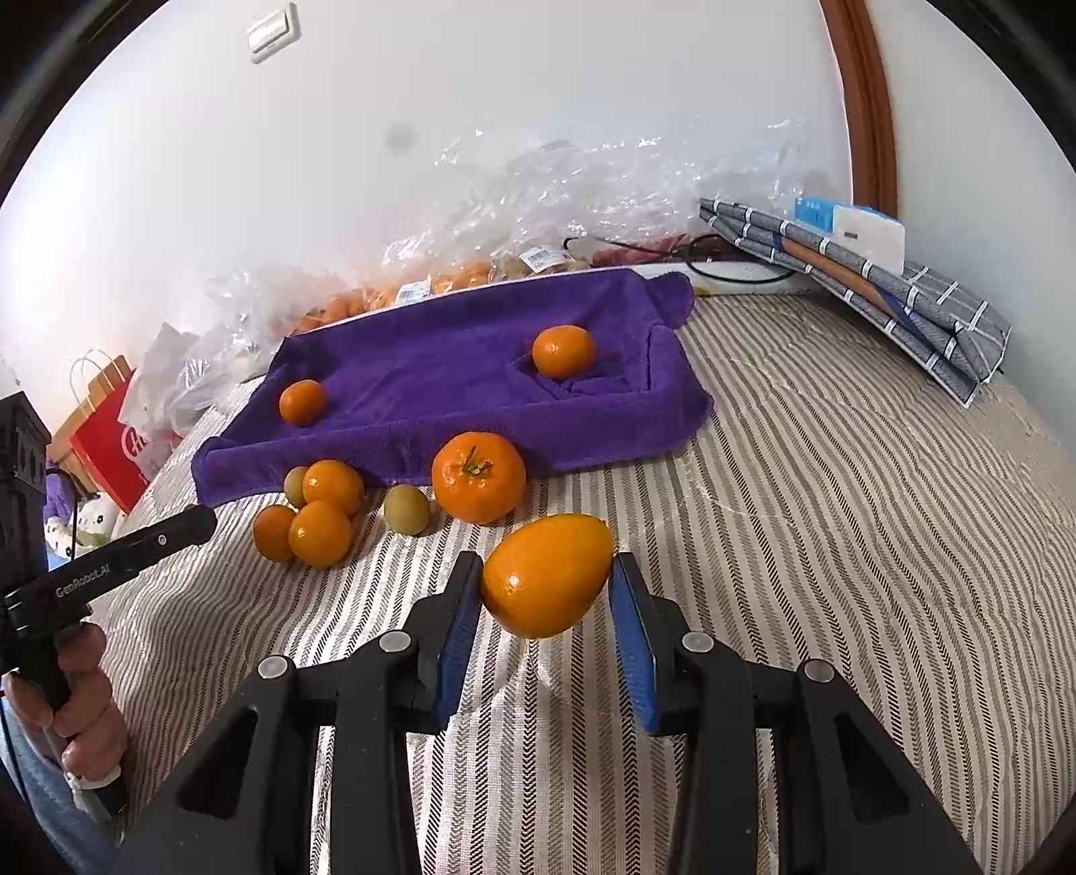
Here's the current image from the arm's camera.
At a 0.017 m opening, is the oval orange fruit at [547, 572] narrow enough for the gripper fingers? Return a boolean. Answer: false
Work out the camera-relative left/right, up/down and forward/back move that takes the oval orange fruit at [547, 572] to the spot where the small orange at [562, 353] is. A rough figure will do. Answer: 0.01 m to the right, 0.09 m up, 0.15 m forward
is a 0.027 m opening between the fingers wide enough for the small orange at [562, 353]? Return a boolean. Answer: false
